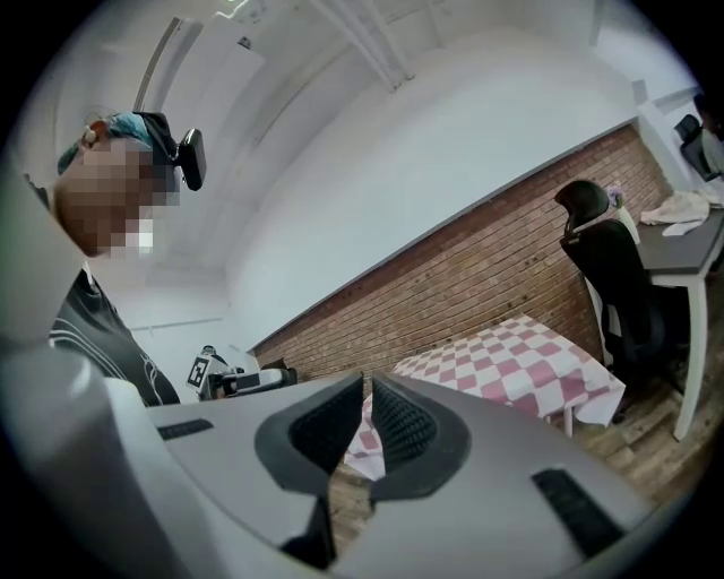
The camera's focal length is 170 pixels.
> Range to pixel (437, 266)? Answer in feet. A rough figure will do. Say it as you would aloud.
Four feet.
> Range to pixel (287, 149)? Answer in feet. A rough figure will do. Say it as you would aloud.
Five feet.
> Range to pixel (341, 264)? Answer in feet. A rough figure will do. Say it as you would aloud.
Four feet.
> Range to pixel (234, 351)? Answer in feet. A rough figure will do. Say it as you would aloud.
Eight feet.
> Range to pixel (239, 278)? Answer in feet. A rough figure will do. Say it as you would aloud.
Eight feet.
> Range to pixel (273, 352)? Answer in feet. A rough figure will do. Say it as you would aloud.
Seven feet.
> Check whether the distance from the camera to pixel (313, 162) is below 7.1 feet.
Yep.
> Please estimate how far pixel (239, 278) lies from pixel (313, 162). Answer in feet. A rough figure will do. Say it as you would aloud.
Seven feet.
